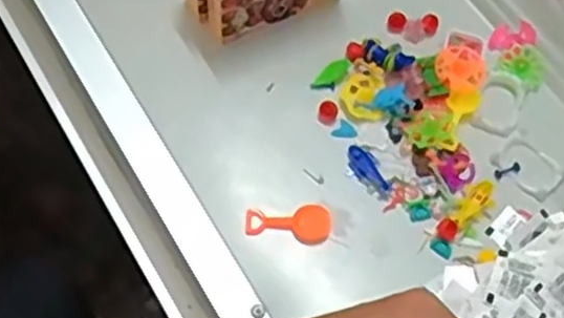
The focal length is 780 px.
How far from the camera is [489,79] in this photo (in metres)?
0.509

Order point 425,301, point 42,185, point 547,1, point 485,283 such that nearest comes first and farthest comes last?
1. point 425,301
2. point 485,283
3. point 547,1
4. point 42,185

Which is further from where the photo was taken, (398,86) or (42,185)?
(42,185)

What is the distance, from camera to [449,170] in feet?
1.571

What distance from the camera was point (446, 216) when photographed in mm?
467

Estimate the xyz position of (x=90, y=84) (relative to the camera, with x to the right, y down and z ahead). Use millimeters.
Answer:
(-128, -50, 529)

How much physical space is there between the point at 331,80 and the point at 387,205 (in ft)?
0.300

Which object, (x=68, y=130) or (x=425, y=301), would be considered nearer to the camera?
(x=425, y=301)

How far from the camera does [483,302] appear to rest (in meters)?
0.439

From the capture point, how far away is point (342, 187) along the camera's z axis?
1.562ft

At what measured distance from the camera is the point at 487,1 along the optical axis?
1.797 feet

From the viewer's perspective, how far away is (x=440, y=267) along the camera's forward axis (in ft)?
1.486

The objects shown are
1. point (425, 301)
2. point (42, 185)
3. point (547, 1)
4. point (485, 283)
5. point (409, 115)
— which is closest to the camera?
point (425, 301)

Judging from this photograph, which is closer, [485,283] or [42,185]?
[485,283]

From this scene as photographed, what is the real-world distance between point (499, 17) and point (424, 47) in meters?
0.063

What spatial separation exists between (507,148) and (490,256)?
7.6cm

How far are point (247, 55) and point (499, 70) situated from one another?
0.166 m

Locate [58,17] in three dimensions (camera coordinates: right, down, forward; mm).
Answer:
(-156, -99, 552)

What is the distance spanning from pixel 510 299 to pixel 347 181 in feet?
0.383

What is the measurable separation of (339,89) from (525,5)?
0.513 feet

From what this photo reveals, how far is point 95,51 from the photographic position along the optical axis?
0.546 meters

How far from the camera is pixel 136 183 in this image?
1.639 ft

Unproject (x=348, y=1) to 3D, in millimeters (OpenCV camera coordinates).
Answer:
(46, -108, 538)
